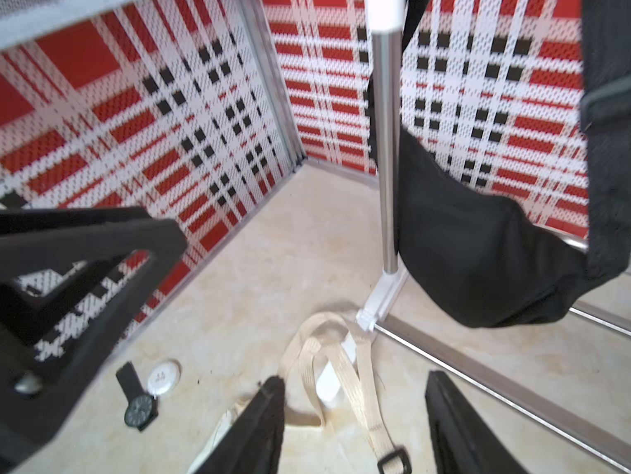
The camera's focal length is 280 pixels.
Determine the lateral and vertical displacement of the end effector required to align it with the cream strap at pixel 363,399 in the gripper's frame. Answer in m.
0.013 right, then 0.264 down
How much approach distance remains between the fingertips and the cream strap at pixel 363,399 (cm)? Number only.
18.6
